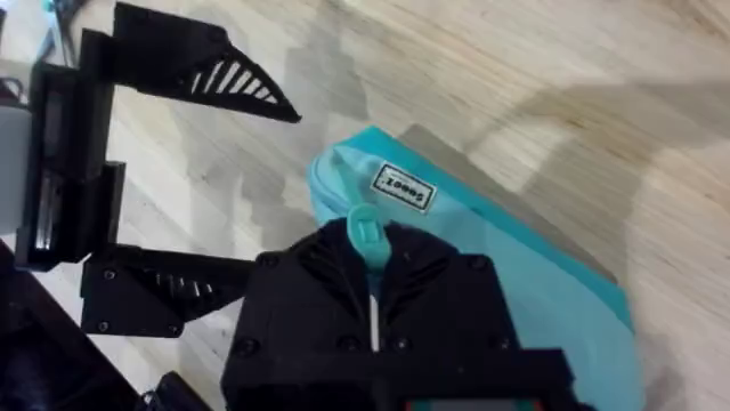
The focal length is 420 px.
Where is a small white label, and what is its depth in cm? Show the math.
Location: (406, 187)
Edge pixels: (376, 174), (432, 201)
Size in pixels = sqrt((432 - 376)**2 + (201 - 174)**2) = 62 px
Real size ~ 3.4 cm
Depth = focal length * real size / size in pixels = 420 * 3.4 / 62 = 23.0 cm
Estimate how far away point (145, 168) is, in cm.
45.6
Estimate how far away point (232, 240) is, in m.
0.42
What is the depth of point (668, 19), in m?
0.26
